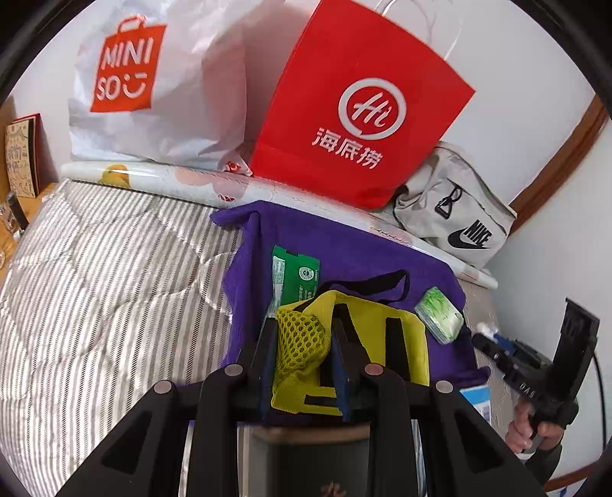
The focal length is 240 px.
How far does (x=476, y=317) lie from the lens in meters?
0.388

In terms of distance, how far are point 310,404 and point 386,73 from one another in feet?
1.017

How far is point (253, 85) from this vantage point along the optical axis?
22.9 centimetres

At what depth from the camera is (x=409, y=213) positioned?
1.240 feet

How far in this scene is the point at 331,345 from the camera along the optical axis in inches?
4.12

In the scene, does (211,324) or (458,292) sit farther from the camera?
(458,292)

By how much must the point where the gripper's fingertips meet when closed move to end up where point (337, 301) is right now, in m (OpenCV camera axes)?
(0.020, -0.014, 0.003)

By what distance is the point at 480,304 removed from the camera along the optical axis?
0.426m

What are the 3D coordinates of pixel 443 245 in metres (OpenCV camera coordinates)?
(0.260, -0.037, 0.378)

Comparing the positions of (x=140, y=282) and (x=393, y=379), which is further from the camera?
(x=140, y=282)

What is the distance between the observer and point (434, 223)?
1.167 ft

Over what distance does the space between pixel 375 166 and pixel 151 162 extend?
289 mm

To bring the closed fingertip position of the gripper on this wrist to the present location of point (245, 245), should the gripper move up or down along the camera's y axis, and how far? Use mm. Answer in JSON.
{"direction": "up", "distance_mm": 52}

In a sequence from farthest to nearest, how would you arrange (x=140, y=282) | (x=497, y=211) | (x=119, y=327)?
(x=497, y=211) → (x=140, y=282) → (x=119, y=327)

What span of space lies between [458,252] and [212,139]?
17.93 inches

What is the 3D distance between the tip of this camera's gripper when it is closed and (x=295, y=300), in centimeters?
9.6

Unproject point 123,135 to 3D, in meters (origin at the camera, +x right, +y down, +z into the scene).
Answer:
(-0.188, -0.136, 0.165)

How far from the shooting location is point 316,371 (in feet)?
0.354

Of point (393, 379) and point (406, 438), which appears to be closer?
point (406, 438)

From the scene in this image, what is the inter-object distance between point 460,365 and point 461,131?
436mm

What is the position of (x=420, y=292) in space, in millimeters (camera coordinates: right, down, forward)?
(178, 41, 321)

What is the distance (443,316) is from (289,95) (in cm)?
34.5

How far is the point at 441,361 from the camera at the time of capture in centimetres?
26.8

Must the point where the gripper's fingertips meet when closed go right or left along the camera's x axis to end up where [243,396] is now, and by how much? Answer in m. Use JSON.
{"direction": "left", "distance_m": 0.019}

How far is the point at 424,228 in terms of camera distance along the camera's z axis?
0.364m

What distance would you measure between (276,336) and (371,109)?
26.8cm

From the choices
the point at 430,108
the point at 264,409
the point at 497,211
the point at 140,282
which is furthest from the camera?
the point at 497,211
